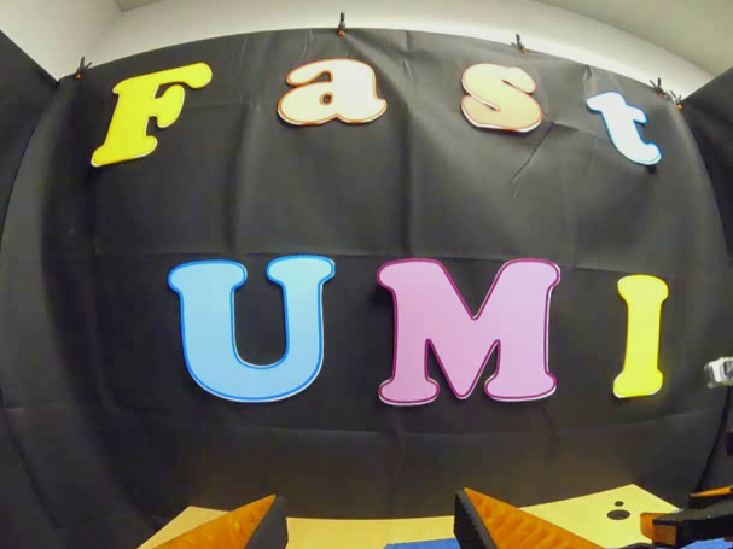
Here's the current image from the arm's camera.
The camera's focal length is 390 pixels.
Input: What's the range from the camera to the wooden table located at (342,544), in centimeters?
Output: 55.2
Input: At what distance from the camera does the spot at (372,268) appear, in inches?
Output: 28.1
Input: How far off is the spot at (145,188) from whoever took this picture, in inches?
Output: 29.2
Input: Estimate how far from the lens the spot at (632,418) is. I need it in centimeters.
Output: 65.3
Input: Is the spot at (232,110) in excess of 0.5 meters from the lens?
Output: yes
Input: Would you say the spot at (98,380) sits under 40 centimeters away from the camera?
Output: no
